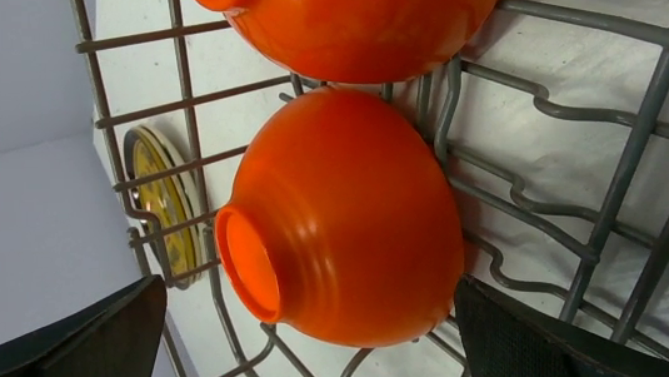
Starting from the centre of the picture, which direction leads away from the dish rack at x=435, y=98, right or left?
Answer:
left
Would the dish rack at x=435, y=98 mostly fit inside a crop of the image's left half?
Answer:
no
